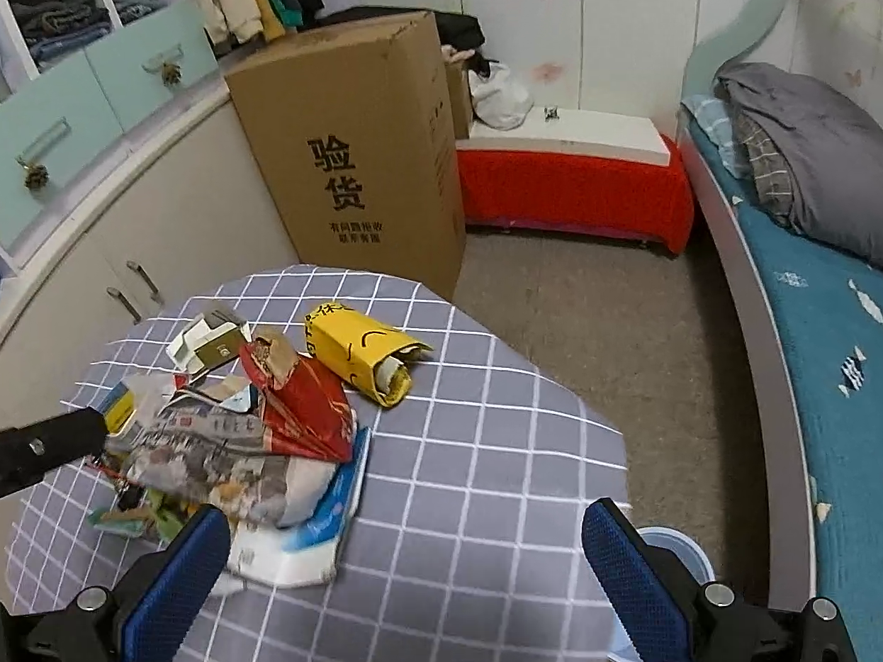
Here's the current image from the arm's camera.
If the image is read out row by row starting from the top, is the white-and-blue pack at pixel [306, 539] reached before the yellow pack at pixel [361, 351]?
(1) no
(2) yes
1
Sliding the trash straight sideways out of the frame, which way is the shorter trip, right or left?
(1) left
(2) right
1
